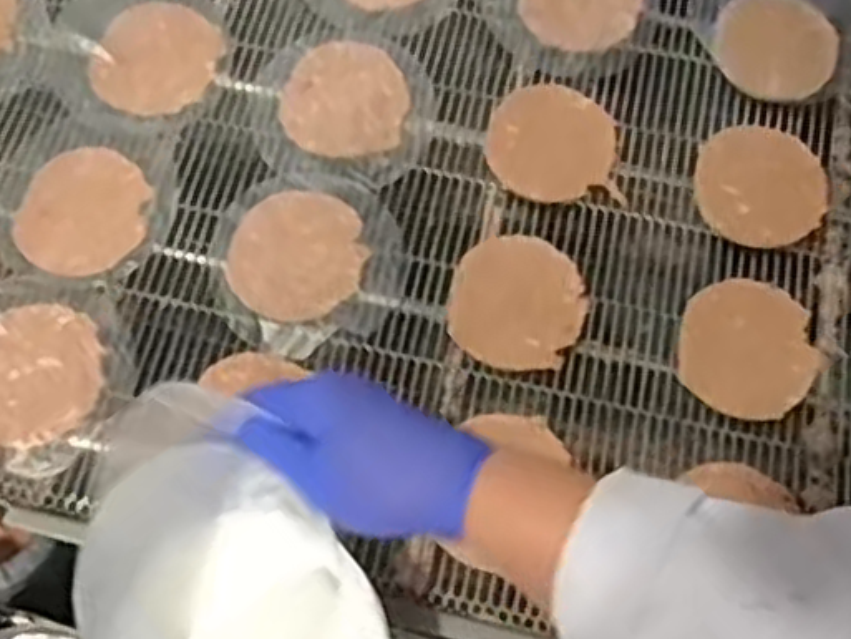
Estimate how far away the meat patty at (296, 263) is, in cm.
67.2
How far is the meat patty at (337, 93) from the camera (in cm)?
72.1
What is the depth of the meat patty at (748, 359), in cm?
65.1
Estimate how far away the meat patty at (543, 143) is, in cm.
71.2
